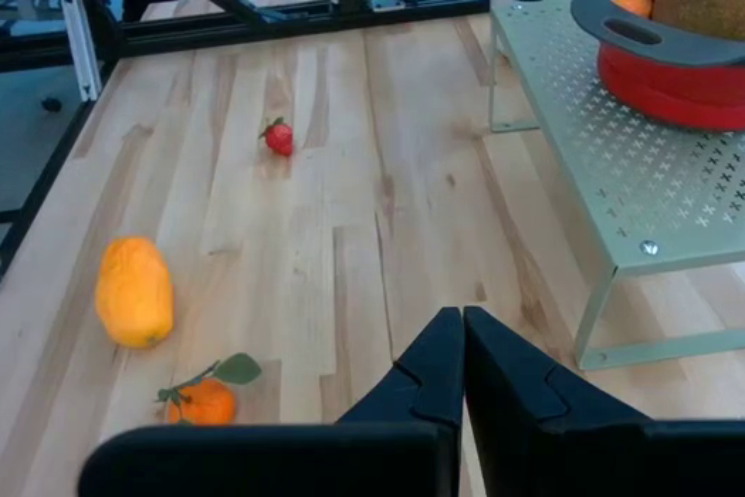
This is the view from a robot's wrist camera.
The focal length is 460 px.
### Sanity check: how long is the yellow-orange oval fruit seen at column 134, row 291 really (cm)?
9.5 centimeters

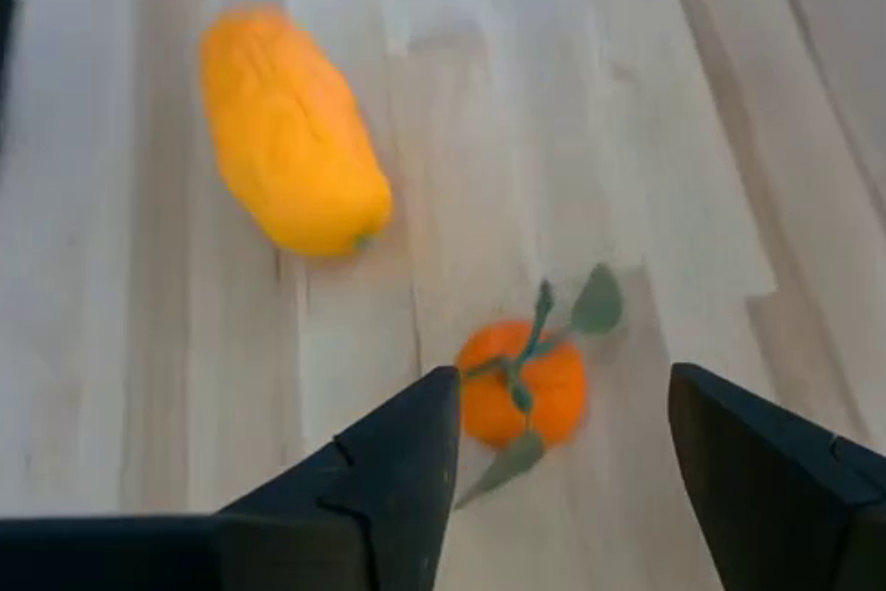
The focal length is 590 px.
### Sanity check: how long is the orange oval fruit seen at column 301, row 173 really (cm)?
9.7 centimeters

